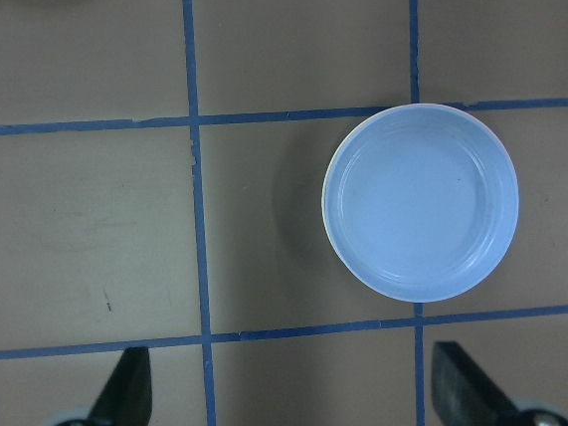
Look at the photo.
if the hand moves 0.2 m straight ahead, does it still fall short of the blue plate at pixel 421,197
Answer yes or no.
yes
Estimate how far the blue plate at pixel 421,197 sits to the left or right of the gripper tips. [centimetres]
right: 17.2
